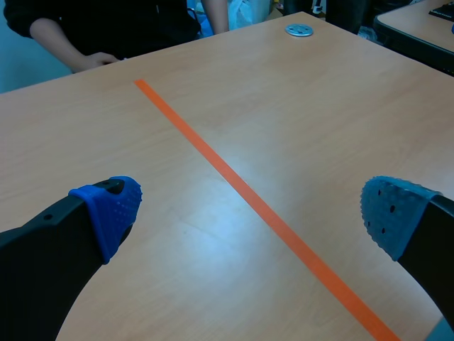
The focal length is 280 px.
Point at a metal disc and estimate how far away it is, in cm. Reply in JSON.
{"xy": [299, 30], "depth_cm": 72.3}
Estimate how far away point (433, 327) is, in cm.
28.1
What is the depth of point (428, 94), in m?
0.559
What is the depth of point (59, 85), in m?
0.529
